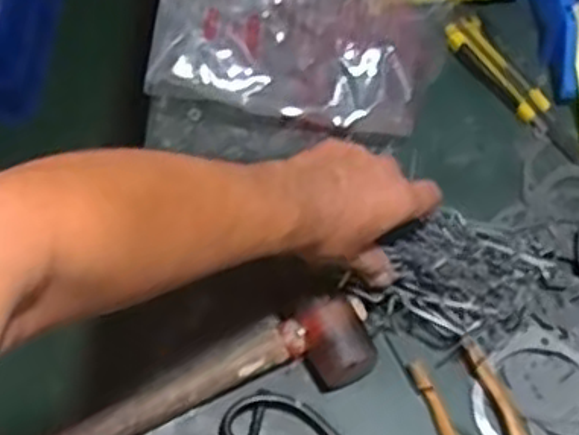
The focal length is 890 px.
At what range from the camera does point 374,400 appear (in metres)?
0.720

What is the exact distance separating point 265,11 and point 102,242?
456 mm

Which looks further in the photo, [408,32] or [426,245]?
[408,32]

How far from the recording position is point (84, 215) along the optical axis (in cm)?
36.4

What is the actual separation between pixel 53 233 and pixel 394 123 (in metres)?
0.467

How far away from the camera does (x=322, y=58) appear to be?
78.7 centimetres

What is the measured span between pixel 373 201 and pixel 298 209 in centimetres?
8.1

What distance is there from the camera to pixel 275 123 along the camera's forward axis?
2.731 ft

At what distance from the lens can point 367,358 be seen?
0.682 meters

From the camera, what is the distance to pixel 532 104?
83.6 centimetres

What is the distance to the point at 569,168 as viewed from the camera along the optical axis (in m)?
0.811

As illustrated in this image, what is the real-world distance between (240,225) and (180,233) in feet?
0.214

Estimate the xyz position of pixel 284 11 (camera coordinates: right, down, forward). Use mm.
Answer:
(-4, -180, 779)

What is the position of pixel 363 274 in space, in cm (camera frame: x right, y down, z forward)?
(5.5, 4.2, 66.0)

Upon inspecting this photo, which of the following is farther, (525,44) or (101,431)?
(525,44)

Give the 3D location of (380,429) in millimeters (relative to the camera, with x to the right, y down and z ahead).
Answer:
(73, 170, 710)

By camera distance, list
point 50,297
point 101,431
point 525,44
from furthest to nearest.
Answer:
point 525,44 → point 101,431 → point 50,297

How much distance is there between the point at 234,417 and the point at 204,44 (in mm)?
324

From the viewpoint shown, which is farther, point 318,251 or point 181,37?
point 181,37

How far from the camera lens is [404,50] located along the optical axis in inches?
31.82

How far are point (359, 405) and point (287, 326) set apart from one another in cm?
9.1

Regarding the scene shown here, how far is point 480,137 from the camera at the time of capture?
836 millimetres

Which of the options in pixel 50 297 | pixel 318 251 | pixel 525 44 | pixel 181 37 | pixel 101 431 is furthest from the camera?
pixel 525 44
